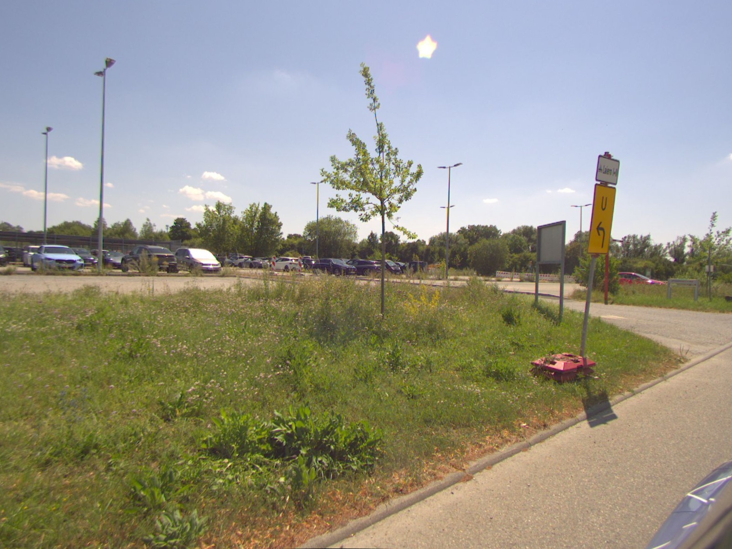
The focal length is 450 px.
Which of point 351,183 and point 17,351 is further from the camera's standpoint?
point 351,183

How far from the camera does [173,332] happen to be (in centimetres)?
626

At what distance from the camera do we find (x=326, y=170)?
8.71 meters

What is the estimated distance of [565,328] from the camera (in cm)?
961

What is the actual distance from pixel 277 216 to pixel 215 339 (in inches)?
2402

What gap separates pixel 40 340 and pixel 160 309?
2.44m

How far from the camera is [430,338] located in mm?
7582

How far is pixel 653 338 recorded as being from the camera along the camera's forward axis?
9.70 metres

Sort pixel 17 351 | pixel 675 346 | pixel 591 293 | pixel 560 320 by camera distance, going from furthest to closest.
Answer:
pixel 591 293, pixel 560 320, pixel 675 346, pixel 17 351

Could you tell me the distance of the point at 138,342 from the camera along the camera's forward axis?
17.3ft

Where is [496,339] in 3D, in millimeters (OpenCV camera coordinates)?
(2201, 1067, 7900)

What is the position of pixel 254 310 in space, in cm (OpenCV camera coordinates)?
(-204, 63, 821)

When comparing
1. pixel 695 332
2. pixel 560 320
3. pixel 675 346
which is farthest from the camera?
pixel 695 332

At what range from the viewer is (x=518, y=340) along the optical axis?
790 centimetres

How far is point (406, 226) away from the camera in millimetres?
8419

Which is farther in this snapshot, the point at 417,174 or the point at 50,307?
the point at 417,174

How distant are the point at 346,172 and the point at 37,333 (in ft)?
17.1

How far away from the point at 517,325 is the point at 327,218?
224ft

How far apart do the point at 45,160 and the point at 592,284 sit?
1524 inches

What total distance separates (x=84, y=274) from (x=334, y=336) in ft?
63.6

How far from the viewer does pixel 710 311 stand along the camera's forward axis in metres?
17.8

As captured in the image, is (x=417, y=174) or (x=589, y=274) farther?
(x=589, y=274)

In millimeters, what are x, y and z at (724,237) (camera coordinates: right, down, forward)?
(19811, -1967, 26514)
